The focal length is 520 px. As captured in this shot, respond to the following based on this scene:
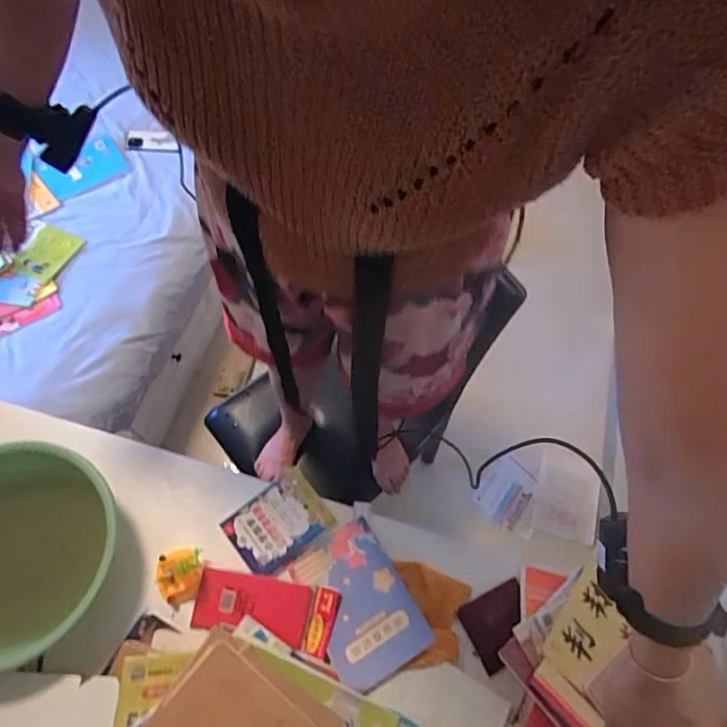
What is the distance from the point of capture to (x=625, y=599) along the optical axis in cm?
39.9

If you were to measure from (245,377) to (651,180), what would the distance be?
1.543 metres

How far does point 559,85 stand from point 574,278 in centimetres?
151.7

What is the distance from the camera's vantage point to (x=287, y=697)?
1.976ft

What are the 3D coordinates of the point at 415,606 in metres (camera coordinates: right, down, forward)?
(0.072, 0.341, 0.730)

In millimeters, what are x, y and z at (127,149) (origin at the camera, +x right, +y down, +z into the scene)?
(-660, -600, 1458)

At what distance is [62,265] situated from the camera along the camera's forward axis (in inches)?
51.36

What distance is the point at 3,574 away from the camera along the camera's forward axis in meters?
0.688

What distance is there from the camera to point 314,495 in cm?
81.2

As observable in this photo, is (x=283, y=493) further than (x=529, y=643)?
Yes

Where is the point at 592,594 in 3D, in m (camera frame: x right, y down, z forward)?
(0.324, 0.327, 0.735)

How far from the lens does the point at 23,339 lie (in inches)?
47.20

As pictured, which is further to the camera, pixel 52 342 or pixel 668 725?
pixel 52 342

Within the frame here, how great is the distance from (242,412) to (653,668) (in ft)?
3.245

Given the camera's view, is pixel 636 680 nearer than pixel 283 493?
Yes

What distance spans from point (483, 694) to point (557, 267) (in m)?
1.216

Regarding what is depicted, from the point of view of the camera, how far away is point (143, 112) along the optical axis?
4.941ft

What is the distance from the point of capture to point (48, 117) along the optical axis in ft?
1.667

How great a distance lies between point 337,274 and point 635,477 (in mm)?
278

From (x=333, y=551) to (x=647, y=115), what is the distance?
0.717 metres

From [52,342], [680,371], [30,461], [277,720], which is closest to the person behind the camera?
[680,371]

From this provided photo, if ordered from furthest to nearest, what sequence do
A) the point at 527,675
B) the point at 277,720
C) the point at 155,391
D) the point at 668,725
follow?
the point at 155,391
the point at 527,675
the point at 277,720
the point at 668,725

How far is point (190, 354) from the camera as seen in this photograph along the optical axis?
5.067 ft
